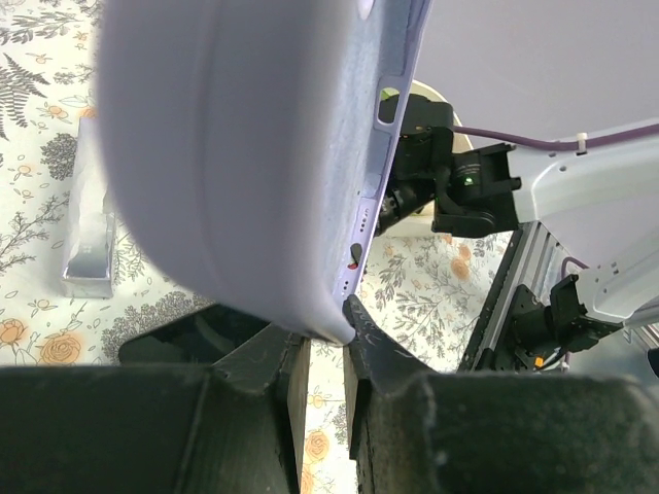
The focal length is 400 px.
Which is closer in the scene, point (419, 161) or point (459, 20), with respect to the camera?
point (419, 161)

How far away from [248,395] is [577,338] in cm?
61.3

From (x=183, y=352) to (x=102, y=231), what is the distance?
0.130 m

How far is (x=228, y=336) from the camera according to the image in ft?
1.308

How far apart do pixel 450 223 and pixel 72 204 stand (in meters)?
0.338

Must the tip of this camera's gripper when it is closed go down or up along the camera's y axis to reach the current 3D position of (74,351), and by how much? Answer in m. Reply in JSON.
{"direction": "down", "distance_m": 0.065}

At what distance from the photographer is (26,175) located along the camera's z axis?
0.374m

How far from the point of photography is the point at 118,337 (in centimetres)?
35.6

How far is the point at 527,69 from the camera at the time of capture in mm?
700

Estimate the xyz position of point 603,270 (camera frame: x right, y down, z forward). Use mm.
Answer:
(337, 24, 490)

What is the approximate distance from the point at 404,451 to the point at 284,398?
2.3 cm

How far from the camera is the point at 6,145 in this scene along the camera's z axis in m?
0.377

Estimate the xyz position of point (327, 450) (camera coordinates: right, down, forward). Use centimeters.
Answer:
(-0.3, 20.3, 40.7)

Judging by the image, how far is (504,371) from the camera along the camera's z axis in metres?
0.576

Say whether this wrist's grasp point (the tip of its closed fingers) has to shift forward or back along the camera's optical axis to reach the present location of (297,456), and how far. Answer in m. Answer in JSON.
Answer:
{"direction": "back", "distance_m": 0.064}

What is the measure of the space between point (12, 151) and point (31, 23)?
0.179 meters

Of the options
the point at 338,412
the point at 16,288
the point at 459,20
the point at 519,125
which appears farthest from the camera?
the point at 519,125

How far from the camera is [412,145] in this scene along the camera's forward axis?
339mm

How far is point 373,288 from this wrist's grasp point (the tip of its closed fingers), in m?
0.389

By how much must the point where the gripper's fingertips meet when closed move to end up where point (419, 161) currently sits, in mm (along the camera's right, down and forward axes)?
(79, -98, 202)

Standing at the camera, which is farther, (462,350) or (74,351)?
(462,350)

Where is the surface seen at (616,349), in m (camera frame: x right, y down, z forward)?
(0.563, 0.195, 0.783)

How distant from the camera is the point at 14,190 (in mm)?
364

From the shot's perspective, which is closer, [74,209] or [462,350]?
[74,209]

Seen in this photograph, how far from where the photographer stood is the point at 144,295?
382 millimetres

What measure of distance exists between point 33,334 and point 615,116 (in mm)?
860

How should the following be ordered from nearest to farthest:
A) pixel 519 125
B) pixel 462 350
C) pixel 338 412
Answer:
pixel 338 412, pixel 462 350, pixel 519 125
